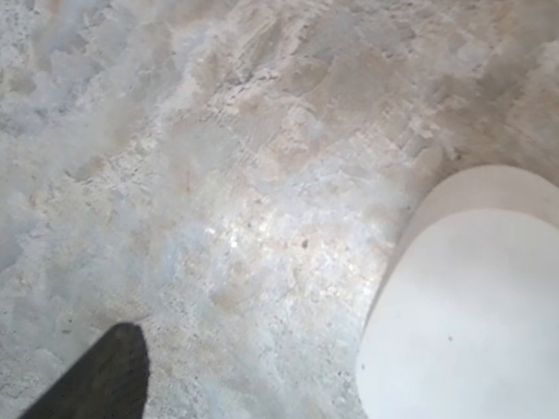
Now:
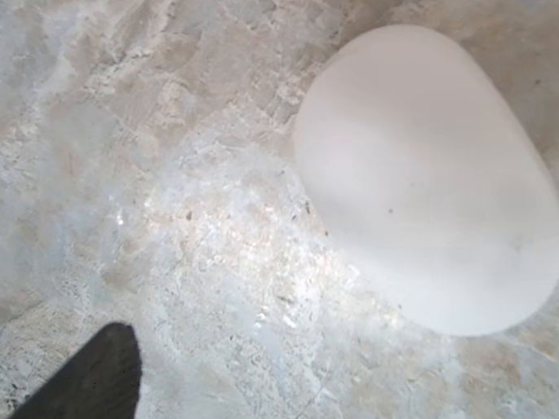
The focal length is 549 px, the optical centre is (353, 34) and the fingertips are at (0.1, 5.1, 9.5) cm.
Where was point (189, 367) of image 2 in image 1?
[292, 398]
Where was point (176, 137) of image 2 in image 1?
[298, 162]
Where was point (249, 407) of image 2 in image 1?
out of view
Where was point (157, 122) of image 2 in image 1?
[280, 146]
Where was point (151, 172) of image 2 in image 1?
[269, 196]
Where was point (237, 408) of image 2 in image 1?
out of view
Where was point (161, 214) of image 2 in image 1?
[276, 240]
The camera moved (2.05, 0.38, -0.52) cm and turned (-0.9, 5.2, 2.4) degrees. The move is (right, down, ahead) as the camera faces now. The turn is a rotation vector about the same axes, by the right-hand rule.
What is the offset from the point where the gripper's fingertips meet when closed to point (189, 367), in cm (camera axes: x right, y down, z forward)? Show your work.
In image 1: (292, 398)
Lens distortion: small
With the camera's turn undone = (292, 398) rotated by (0.9, -5.2, -2.4) degrees = (257, 394)
Shift in x = 257 - 189 = 68 px
Pixels from centre = 257 - 353 = -96 px
Depth = (focal length * move right - pixels from centre * move ahead) / shift = (549 * 2.05 - (-96) * (-0.52)) / 68 = (1125.45 - 49.92) / 68 = 1075.53 / 68 = 15.8 cm
Right of the camera ~ -4.7 cm
Down from the camera ~ 8.9 cm
Offset = (right, down, depth) - fingertips = (-4.7, 8.9, 15.8) - (0.1, 5.1, 9.5) = (-4.8, 3.8, 6.3) cm
Is that point where the fingertips would close? no
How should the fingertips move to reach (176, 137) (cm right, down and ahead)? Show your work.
In image 1: (298, 162)
Lens distortion: small
With the camera's turn undone = (298, 162) rotated by (0.9, -5.2, -2.4) degrees = (253, 158)
Shift in x = 253 - 176 = 77 px
Pixels from centre = 253 - 353 = -100 px
Depth = (focal length * move right - pixels from centre * move ahead) / shift = (549 * 2.05 - (-100) * (-0.52)) / 77 = (1125.45 - 52) / 77 = 1073.45 / 77 = 13.9 cm
Right of the camera ~ -4.5 cm
Down from the camera ~ 2.4 cm
Offset = (right, down, depth) - fingertips = (-4.5, 2.4, 13.9) - (0.1, 5.1, 9.5) = (-4.6, -2.7, 4.4) cm
Is that point where the fingertips would close? no
